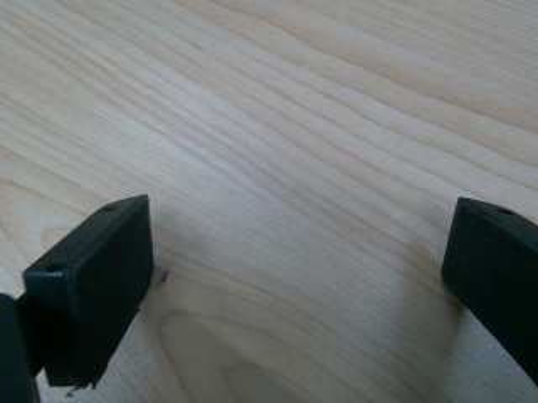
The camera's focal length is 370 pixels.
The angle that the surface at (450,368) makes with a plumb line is 90°.
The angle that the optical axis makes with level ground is 63°.
